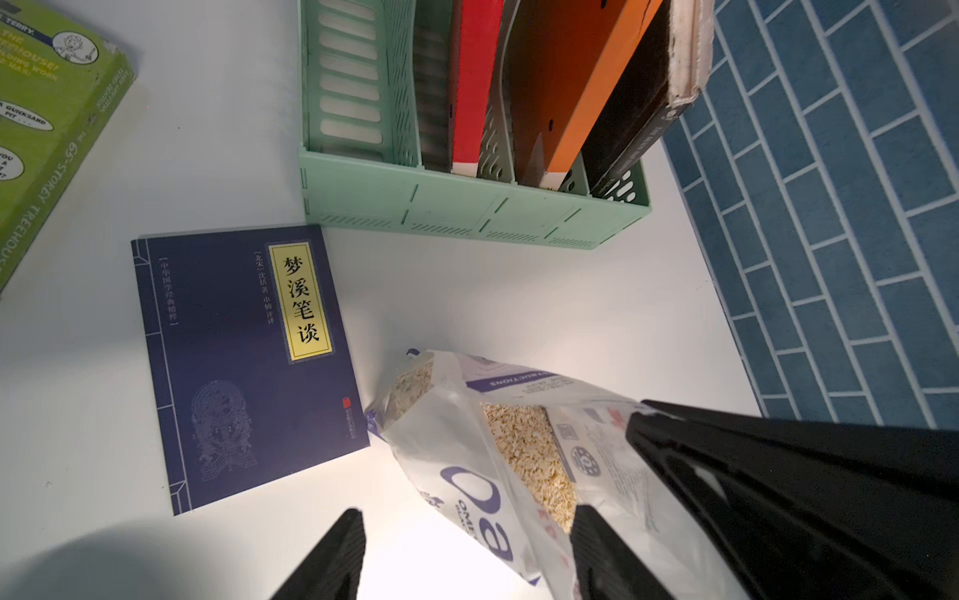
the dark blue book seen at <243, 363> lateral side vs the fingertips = left
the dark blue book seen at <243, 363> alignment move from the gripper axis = 17 cm left / 5 cm down
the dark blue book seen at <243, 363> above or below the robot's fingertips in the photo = above
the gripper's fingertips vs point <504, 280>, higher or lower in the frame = lower
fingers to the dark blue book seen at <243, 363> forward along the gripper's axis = 15 cm
